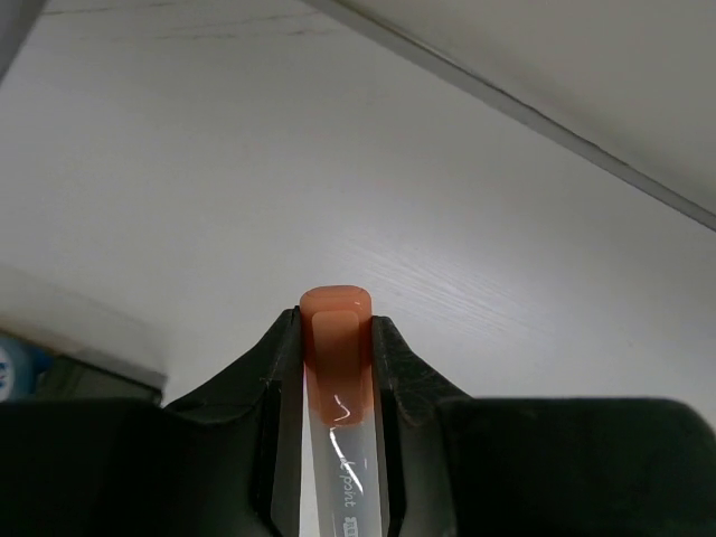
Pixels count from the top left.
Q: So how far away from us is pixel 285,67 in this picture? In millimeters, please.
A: about 427 mm
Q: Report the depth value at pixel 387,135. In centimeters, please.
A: about 44.6 cm
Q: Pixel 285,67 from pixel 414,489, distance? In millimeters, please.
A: about 442 mm
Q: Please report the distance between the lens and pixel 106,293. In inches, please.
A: about 15.0 in
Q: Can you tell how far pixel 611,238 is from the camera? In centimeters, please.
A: about 50.0 cm
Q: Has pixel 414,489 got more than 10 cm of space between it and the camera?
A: no
